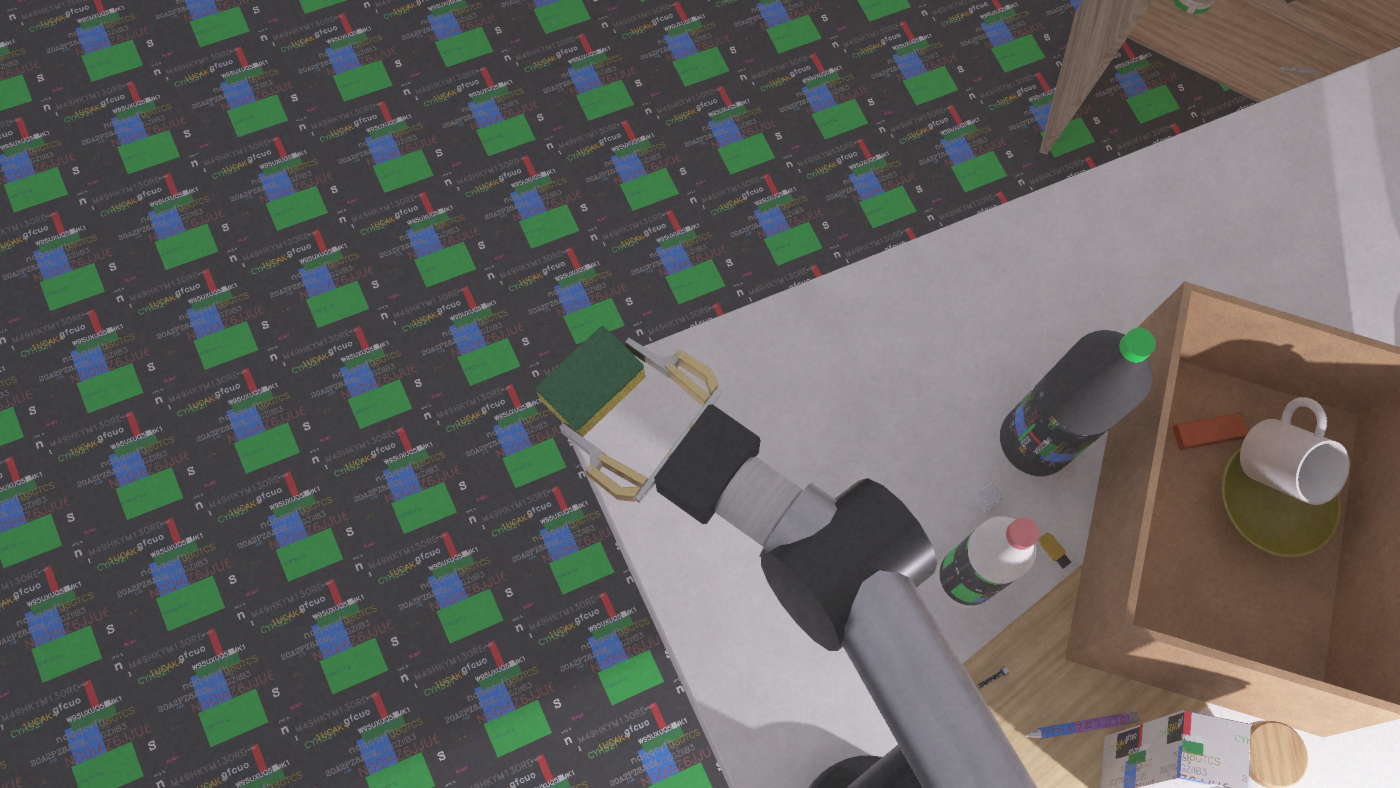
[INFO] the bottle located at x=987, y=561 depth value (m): 1.54
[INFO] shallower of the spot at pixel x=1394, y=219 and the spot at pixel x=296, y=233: spot at pixel x=1394, y=219
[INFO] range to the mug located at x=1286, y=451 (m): 1.66
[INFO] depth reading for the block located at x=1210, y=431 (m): 1.77
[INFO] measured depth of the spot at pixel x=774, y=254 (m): 2.60
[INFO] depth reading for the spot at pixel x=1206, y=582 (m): 1.72
